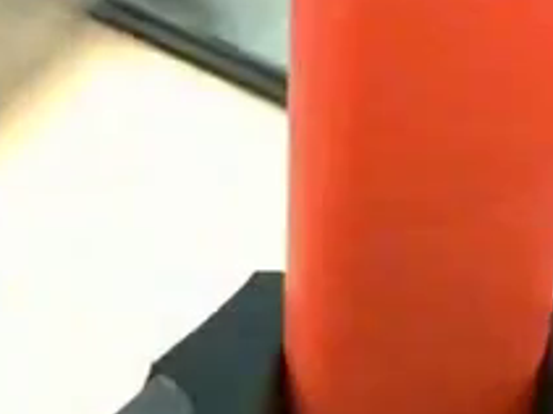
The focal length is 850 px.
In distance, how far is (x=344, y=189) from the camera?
7.3 cm

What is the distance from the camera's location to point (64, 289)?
607mm

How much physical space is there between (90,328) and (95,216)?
0.332 feet

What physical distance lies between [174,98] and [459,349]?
2.087 feet

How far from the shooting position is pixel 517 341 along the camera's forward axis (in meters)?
0.077

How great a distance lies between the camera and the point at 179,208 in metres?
0.614

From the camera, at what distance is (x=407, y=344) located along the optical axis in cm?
7.7

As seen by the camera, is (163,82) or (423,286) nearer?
(423,286)

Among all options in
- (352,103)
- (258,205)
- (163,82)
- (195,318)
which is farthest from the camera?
(163,82)

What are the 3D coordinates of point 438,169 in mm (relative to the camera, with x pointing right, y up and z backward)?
(14, 3, -72)

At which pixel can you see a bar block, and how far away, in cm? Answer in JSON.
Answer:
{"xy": [446, 237], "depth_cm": 7.4}

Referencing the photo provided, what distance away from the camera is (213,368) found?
7.7cm

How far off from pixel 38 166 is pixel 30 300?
141 mm

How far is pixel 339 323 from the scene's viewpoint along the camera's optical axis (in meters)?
0.077

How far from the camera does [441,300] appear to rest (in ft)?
0.249

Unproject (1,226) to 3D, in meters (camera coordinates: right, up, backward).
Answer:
(-0.215, -0.015, -0.678)

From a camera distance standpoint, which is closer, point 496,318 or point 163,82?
point 496,318
